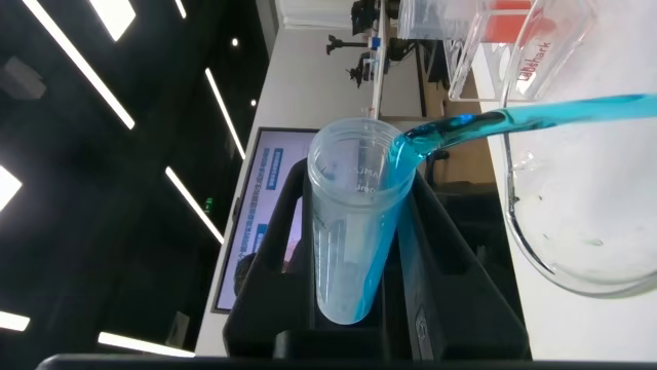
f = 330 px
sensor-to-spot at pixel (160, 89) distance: 4.31 m
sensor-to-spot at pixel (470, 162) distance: 2.42 m
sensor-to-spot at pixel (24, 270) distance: 3.10 m
